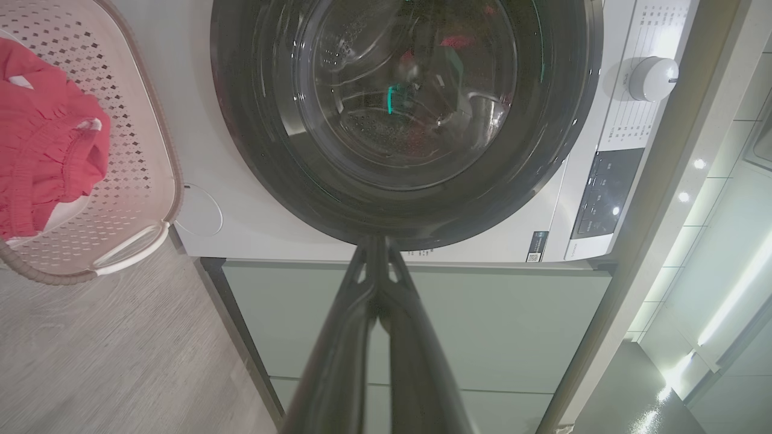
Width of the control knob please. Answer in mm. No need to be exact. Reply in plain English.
I'd put it at 59 millimetres.
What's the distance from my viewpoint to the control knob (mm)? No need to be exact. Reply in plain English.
The camera is 375 millimetres from the control knob.
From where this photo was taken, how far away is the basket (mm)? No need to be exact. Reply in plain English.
The camera is 381 millimetres from the basket.
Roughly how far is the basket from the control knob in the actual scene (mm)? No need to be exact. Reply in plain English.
The distance is about 711 millimetres.
